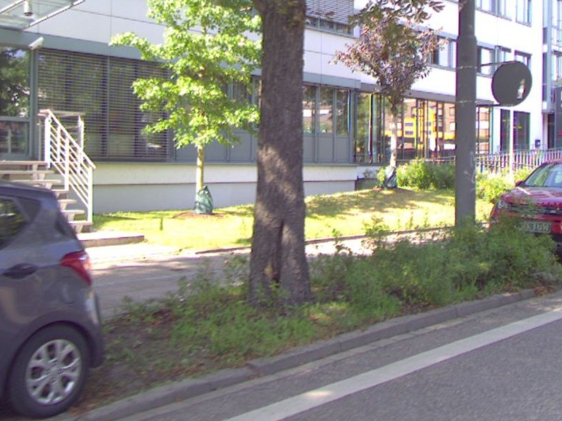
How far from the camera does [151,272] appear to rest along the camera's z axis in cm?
957

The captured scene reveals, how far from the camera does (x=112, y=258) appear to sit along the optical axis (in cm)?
1074

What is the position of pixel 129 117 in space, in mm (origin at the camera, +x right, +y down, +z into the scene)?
(-4014, -2359, 18604)

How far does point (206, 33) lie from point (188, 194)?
17.0ft

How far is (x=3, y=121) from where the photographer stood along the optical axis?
15549 mm

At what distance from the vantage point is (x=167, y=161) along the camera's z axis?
1929cm

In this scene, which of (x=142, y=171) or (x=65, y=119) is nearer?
(x=65, y=119)

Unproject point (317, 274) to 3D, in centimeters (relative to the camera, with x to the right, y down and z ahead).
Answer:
(39, 70, 839)

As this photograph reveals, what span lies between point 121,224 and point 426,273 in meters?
8.13

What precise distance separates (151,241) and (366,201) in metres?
8.26

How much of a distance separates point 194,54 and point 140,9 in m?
3.95

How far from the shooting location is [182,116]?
16.3 metres

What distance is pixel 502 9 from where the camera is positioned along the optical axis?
122 ft

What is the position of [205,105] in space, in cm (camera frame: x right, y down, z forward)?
(-168, -223, 1573)

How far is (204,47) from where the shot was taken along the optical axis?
14.8 meters

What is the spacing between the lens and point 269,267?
23.2ft

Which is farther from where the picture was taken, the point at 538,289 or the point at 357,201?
the point at 357,201

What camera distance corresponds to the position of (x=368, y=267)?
8687 mm

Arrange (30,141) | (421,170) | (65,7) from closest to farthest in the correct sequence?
1. (65,7)
2. (30,141)
3. (421,170)

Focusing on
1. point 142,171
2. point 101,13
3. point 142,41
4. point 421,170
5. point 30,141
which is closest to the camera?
point 142,41

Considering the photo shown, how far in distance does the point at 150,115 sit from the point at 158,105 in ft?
6.54

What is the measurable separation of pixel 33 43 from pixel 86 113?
2408mm

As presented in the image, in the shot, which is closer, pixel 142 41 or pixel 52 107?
pixel 142 41
